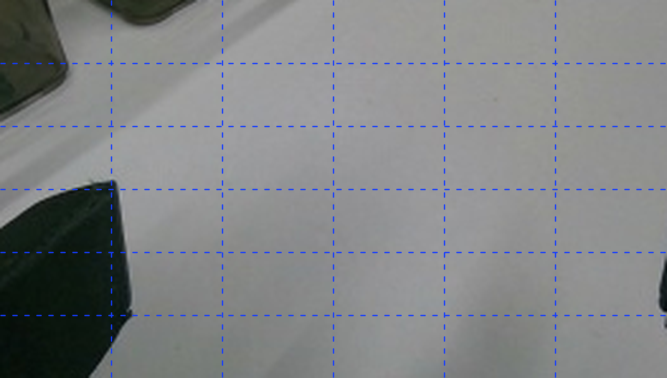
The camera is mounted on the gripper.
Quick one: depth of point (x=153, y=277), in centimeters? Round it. 15 cm.
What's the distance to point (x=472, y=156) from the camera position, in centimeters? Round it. 18 cm.
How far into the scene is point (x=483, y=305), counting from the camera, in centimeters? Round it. 15 cm.
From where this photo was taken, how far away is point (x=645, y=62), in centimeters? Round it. 22 cm.
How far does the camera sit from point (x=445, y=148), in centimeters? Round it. 19 cm.
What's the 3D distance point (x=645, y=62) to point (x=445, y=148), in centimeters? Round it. 11 cm.
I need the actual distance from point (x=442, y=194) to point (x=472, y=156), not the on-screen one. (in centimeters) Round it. 2 cm.
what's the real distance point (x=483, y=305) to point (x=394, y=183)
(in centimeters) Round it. 5 cm.
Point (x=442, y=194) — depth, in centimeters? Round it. 17 cm.
